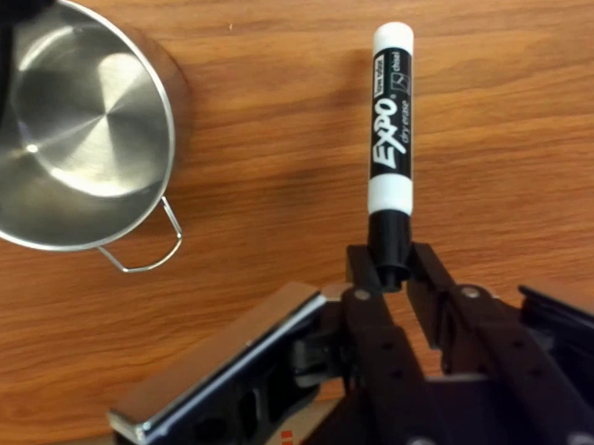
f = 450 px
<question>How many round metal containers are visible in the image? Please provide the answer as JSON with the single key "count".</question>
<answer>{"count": 1}</answer>
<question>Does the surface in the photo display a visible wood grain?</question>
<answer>Yes, it does.</answer>
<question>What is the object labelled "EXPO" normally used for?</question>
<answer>Writing on whiteboards.</answer>
<question>Depth of the marker seen at 391,114 from the viewer? Give it in metres. Answer in a sentence.</question>
<answer>Its depth is about 0.181 m.</answer>
<question>depth from camera for the table seen at 508,167
Give it in metres. Answer in a sentence.</question>
<answer>I'd say 0.275 m.</answer>
